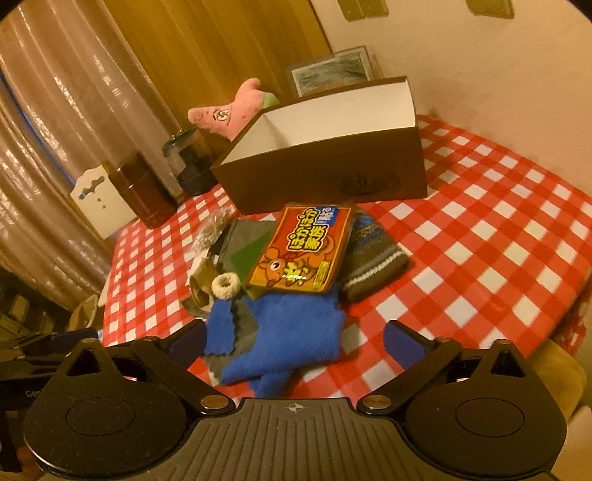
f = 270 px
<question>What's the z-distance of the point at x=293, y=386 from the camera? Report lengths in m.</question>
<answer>0.270 metres.</answer>
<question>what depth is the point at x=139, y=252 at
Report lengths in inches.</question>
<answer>24.0 inches.</answer>
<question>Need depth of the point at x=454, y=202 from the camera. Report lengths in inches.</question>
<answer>13.2 inches.</answer>
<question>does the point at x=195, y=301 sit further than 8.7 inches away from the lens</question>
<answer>Yes.</answer>
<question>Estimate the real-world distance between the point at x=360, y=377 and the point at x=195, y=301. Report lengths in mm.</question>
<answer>249 millimetres.</answer>
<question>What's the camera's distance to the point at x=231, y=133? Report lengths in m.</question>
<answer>0.632 metres.</answer>
